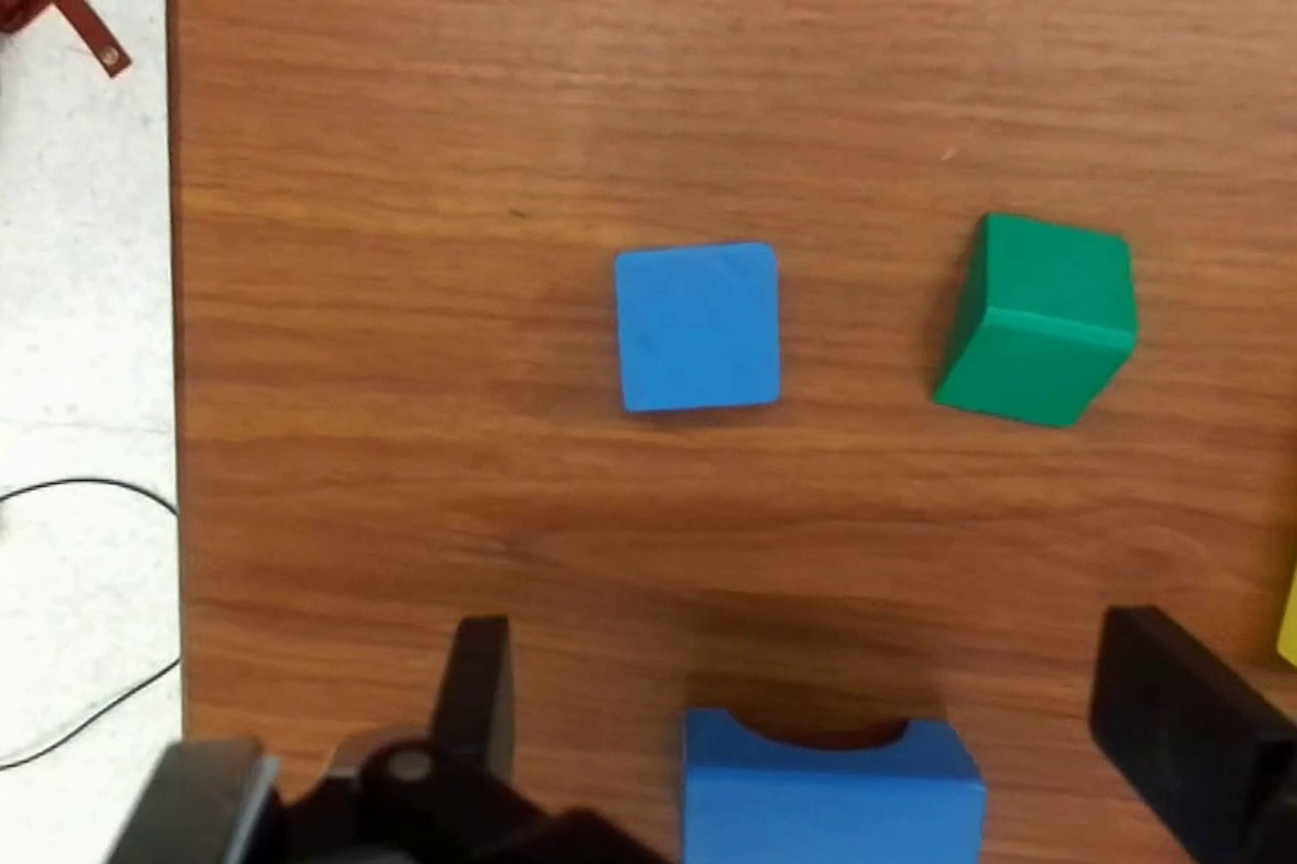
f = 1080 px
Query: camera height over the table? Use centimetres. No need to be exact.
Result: roughly 23 centimeters
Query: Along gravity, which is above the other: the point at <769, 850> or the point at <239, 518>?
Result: the point at <769, 850>
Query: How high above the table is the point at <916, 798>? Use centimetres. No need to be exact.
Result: roughly 4 centimeters
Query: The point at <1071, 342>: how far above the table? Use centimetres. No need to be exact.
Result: roughly 2 centimeters
